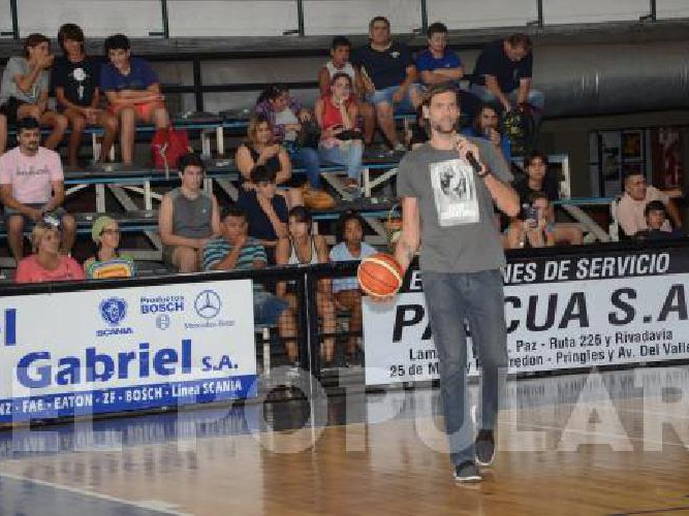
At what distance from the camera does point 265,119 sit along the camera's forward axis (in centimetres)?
1813

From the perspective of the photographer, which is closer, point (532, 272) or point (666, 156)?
point (532, 272)

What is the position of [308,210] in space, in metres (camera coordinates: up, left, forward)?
(0.52, 0.39, 17.35)

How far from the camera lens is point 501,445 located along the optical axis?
1071 centimetres

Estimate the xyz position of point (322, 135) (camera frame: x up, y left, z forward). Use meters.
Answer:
(1.48, 0.26, 19.27)

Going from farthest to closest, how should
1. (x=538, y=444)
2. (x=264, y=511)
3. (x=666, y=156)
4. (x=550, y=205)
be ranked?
(x=666, y=156), (x=550, y=205), (x=538, y=444), (x=264, y=511)

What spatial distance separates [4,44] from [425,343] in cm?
829

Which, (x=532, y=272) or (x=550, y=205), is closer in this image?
(x=532, y=272)

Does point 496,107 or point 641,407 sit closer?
point 641,407

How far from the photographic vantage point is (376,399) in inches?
549

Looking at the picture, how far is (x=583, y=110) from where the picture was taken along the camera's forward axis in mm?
22639

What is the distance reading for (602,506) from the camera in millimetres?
8213

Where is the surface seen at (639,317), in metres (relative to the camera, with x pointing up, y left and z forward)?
(-0.57, -2.84, 15.24)

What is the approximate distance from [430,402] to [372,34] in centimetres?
743

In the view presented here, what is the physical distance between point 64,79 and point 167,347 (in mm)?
5912

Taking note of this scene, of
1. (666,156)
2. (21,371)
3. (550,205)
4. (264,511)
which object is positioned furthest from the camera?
(666,156)

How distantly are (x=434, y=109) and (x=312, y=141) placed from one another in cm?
971

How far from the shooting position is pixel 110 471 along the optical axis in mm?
10399

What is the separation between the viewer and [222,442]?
1168 cm

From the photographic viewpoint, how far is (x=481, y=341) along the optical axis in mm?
9438

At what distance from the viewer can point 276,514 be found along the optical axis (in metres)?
8.49

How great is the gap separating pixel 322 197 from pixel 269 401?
501cm

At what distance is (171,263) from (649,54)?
9595 mm
